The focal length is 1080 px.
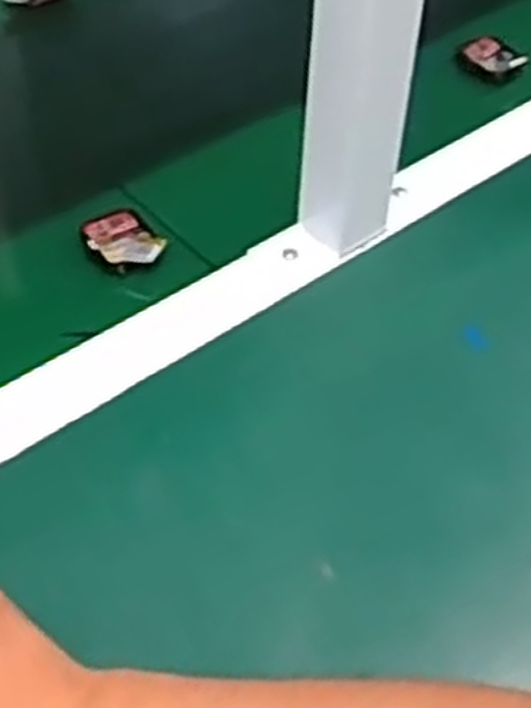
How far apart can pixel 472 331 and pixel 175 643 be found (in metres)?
0.23

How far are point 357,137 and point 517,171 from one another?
0.505 ft

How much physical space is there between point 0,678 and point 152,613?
119mm

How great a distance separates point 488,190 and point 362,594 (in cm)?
28.6

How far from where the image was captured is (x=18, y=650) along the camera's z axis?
0.39 meters

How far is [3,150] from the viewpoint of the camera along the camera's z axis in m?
1.00

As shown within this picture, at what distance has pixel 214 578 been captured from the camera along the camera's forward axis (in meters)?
0.50

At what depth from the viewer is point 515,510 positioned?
522 millimetres

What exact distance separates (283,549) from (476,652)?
0.323ft

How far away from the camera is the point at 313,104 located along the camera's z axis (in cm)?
57.3

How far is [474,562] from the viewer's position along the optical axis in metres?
0.51

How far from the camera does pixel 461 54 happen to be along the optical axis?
75.9 cm

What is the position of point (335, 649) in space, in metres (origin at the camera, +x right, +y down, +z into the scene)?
(0.031, 0.130, 0.480)

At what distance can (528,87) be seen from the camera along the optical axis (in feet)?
2.44

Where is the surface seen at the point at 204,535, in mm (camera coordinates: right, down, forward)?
(-28, 84, 509)

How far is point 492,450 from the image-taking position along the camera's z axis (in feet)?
1.77

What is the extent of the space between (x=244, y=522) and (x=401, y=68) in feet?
0.80

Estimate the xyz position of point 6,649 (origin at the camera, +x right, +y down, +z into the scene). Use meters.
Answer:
(-0.090, 0.103, 0.385)
